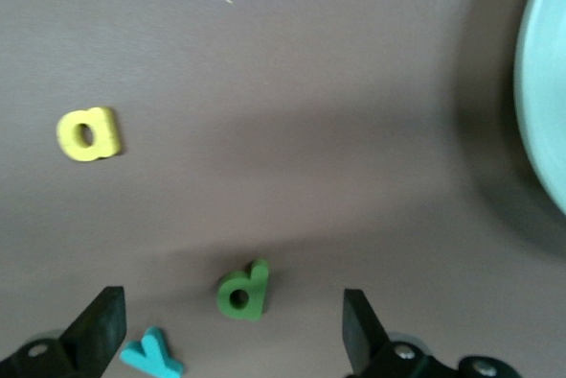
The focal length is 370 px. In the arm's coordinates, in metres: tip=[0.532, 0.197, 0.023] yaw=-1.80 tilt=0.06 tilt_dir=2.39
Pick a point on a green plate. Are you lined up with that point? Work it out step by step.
Green plate: pixel (549, 85)
Spot straight below the gripper: (242, 266)
Gap right in the picture ≈ 0.140 m
Gap up in the picture ≈ 0.091 m
Picture right, in the arm's axes = (cos(yaw), sin(yaw)) = (cos(-1.80), sin(-1.80)) = (-0.227, -0.974)
Picture up, in the arm's axes = (-sin(yaw), cos(yaw)) = (0.974, -0.227)
Move = gap right × picture right + gap up × picture up = 0.140 × (-0.227, -0.974) + 0.091 × (0.974, -0.227) = (0.057, -0.157) m
Target = tip + move = (0.532, 0.197) + (0.057, -0.157) = (0.589, 0.040) m
Length of the move = √(0.057² + (-0.157)²) = 0.167 m
Lined up (within 0.02 m)? 0.167 ≥ 0.02, so no
